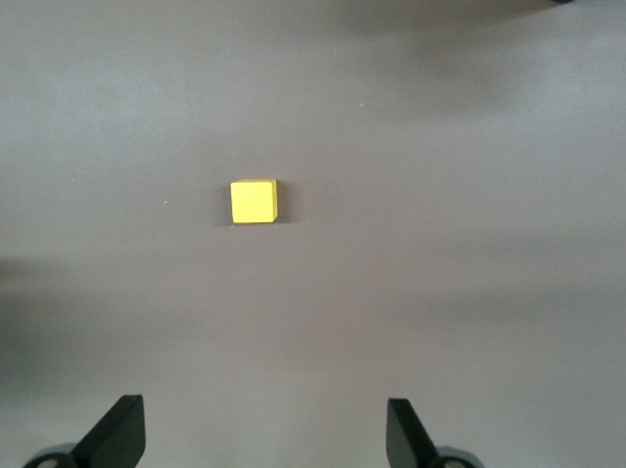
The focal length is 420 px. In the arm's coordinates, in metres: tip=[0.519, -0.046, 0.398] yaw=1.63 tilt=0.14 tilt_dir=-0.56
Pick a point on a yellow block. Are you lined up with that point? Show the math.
Yellow block: pixel (255, 197)
Spot straight below the gripper: (309, 234)
Offset right in the picture ≈ -0.063 m
Offset up in the picture ≈ 0.055 m
Picture right, in the arm's axes = (cos(yaw), sin(yaw)) = (cos(1.63), sin(1.63)) = (-0.059, 0.998)
Picture up, in the arm's axes = (-sin(yaw), cos(yaw)) = (-0.998, -0.059)
Move = offset right × picture right + offset up × picture up = -0.063 × (-0.059, 0.998) + 0.055 × (-0.998, -0.059) = (-0.051, -0.066) m
New position = tip + move = (0.519, -0.046) + (-0.051, -0.066) = (0.468, -0.112) m
Distance to move = √((-0.051)² + (-0.066)²) = 0.083 m
Lined up (within 0.02 m)? 0.083 ≥ 0.02, so no
